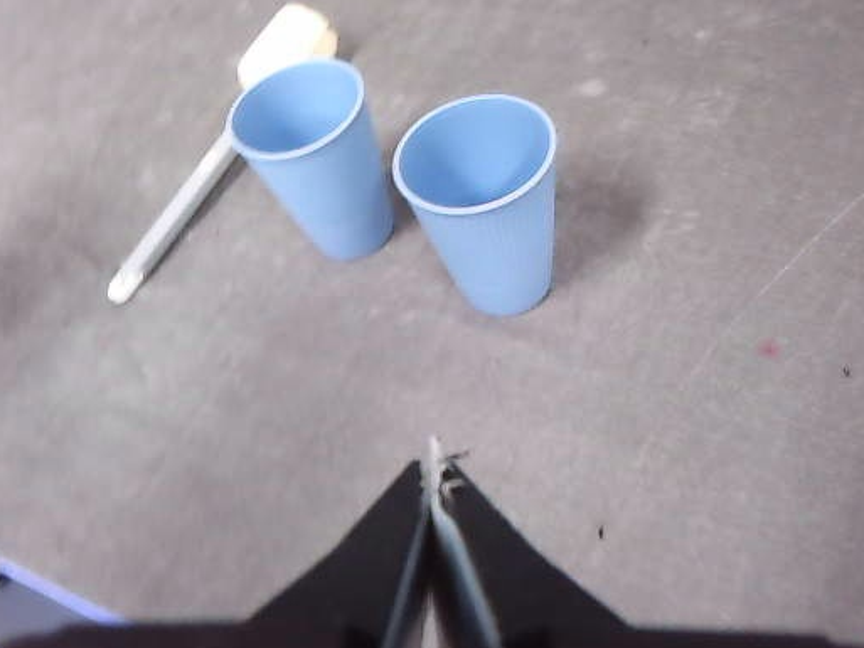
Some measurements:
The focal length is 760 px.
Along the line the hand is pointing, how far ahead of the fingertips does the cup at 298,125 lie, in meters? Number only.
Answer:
0.381
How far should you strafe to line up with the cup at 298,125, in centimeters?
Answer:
8.5 to the left
